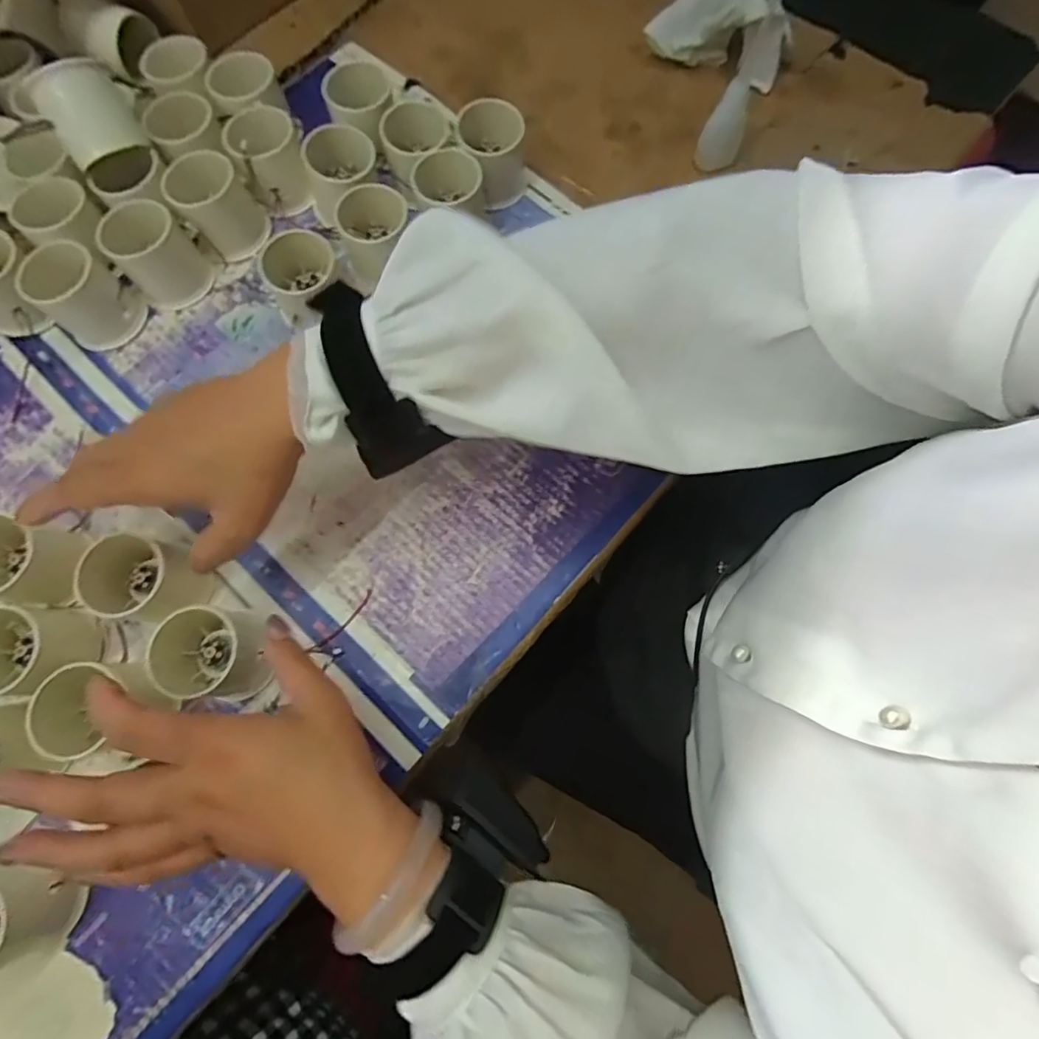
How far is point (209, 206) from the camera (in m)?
0.374
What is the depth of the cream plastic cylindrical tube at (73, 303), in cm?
37.8
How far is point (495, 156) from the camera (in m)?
0.396
